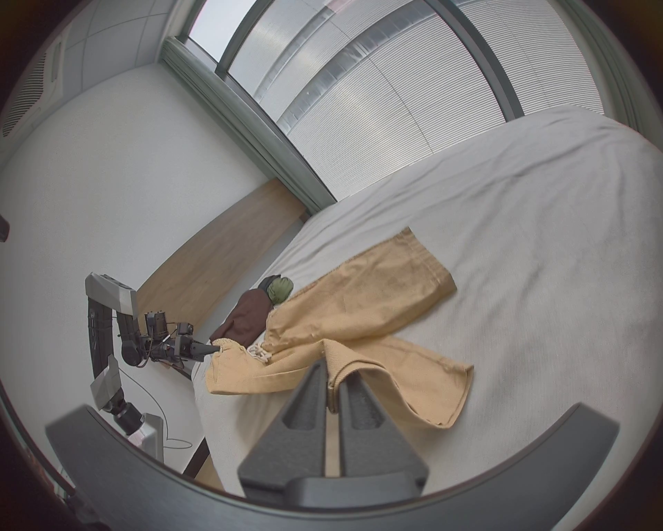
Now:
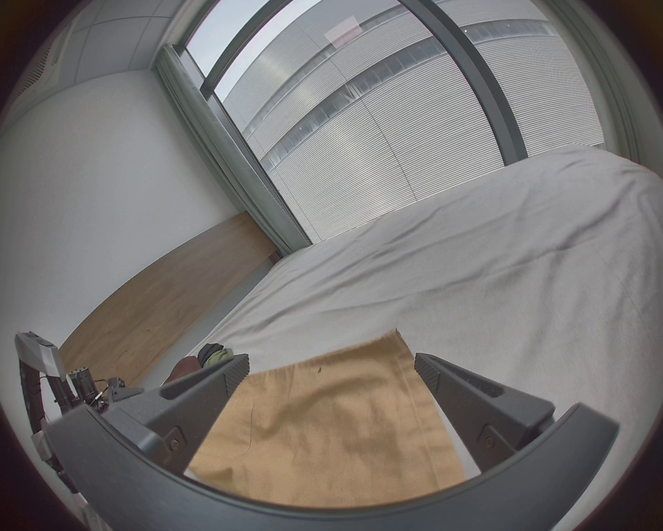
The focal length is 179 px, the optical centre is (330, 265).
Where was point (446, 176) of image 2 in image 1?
[453, 133]
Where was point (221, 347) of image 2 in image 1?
[278, 276]
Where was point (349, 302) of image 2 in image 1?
[377, 224]
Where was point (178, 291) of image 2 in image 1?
[228, 248]
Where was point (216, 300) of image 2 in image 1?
[261, 253]
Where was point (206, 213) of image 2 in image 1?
[240, 183]
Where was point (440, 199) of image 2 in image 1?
[446, 153]
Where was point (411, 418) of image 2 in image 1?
[418, 259]
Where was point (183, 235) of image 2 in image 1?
[225, 202]
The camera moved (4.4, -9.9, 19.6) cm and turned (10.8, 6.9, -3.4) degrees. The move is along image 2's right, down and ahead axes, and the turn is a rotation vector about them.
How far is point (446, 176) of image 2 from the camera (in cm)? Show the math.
In image 1: (453, 133)
Lens distortion: too large to triangulate
Depth by eye ≈ 79.3 cm
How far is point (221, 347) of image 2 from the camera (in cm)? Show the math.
In image 1: (278, 276)
Lens distortion: too large to triangulate
Depth by eye ≈ 48.2 cm
